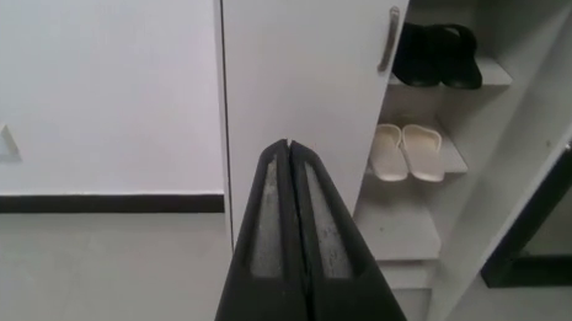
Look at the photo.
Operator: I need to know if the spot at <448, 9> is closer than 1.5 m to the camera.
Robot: Yes.
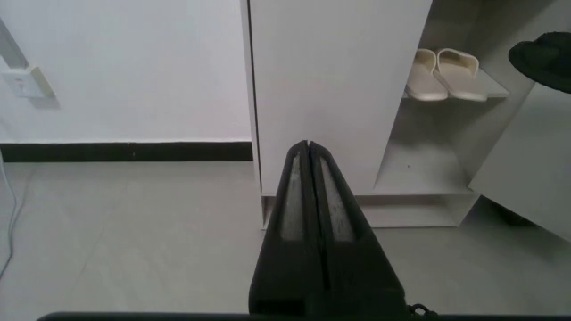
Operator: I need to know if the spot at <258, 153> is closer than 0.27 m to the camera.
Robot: No.
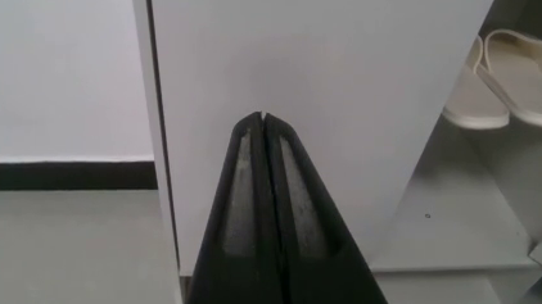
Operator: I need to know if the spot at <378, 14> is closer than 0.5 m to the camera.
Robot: Yes.
